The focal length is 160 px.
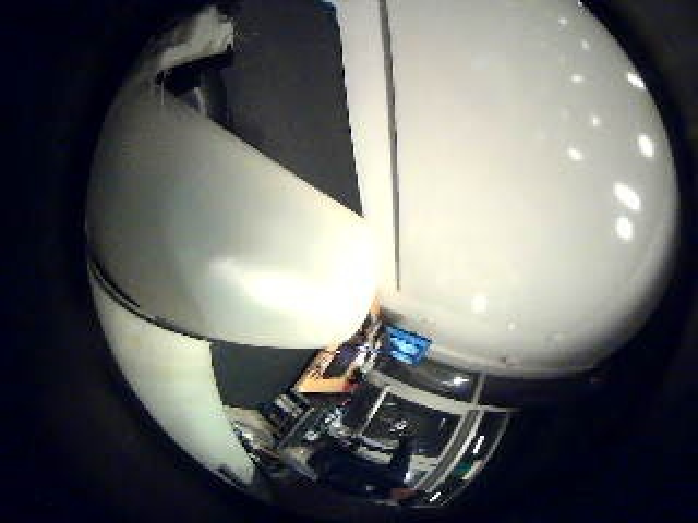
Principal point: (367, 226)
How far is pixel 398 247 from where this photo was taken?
0.801 m

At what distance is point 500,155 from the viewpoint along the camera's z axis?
38.1 centimetres

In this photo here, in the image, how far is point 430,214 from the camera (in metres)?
0.605

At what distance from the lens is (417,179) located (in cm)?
54.8

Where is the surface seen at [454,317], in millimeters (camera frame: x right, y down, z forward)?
(458, 592, 924)

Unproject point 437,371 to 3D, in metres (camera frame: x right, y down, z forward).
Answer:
(0.689, 1.872, 1.591)

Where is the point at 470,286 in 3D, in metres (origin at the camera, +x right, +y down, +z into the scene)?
(0.425, 0.303, 0.725)

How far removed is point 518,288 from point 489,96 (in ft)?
2.559

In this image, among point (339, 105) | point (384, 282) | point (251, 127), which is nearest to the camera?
point (251, 127)

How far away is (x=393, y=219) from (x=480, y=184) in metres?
0.365

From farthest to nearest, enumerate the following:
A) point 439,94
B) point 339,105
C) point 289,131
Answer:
point 339,105, point 439,94, point 289,131

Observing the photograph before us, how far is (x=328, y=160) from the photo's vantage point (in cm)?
45.4

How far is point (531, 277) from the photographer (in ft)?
1.774

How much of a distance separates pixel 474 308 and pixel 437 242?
51.0cm

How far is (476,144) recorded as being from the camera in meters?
0.398

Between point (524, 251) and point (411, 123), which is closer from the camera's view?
point (411, 123)

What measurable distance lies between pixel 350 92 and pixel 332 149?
0.728 feet

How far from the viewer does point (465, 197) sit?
505 millimetres

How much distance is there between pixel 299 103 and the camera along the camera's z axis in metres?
0.318

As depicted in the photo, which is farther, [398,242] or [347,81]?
[398,242]

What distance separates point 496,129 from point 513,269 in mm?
548

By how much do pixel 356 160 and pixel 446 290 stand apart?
2.534 feet

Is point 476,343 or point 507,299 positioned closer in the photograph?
point 507,299
